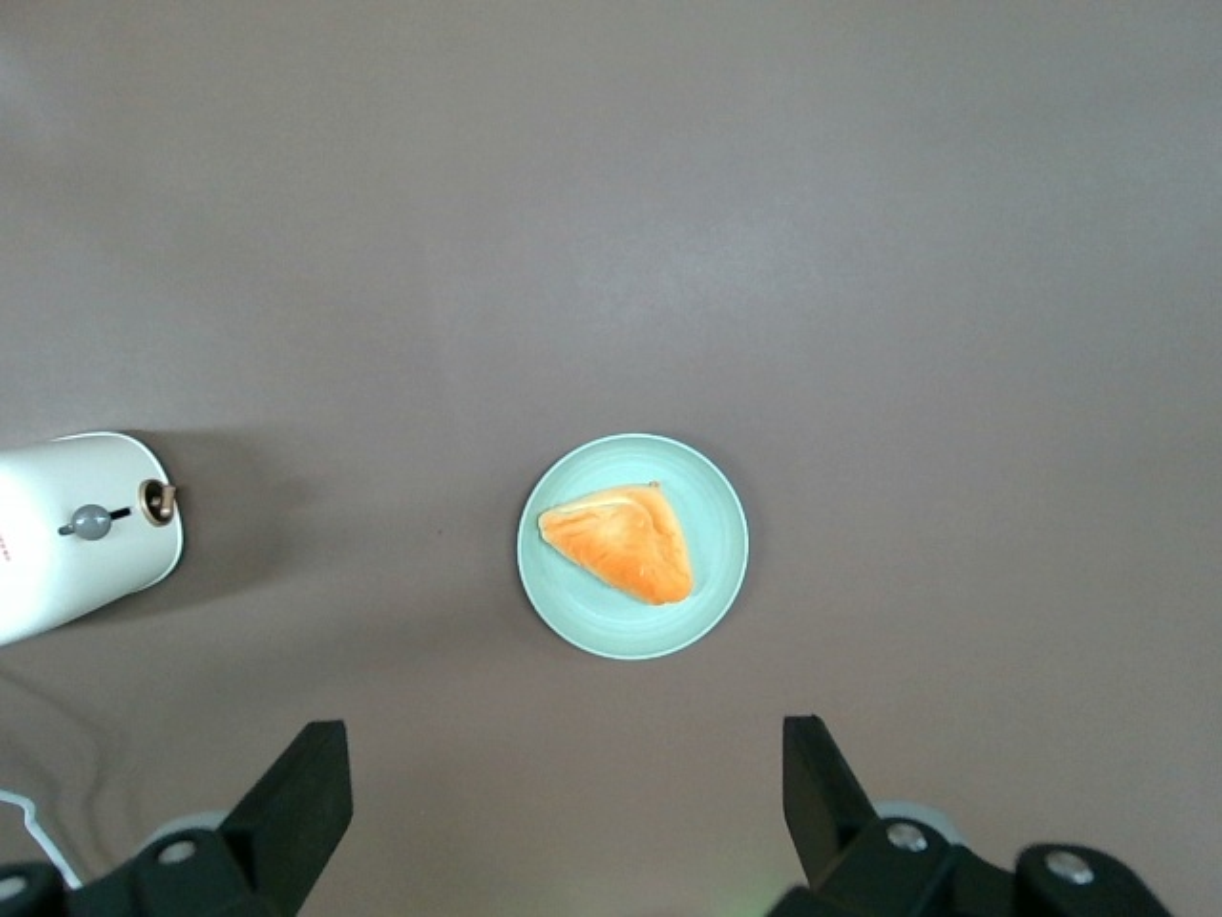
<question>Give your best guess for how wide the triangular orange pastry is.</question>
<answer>0.094m</answer>
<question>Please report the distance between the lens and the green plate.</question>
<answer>0.652m</answer>
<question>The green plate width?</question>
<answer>0.201m</answer>
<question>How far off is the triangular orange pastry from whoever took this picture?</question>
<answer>0.615m</answer>
